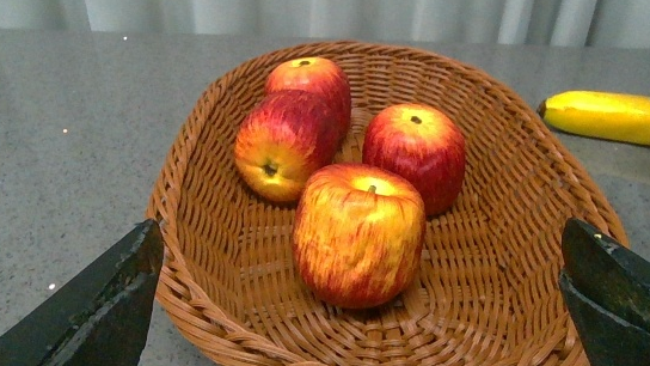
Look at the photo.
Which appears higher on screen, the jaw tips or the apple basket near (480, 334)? the jaw tips
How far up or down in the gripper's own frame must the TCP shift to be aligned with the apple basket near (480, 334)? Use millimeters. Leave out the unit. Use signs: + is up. -140
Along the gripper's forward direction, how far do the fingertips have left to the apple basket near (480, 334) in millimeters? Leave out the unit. 76
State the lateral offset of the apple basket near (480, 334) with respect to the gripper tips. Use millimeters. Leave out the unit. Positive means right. 76
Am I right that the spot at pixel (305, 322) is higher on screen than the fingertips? no
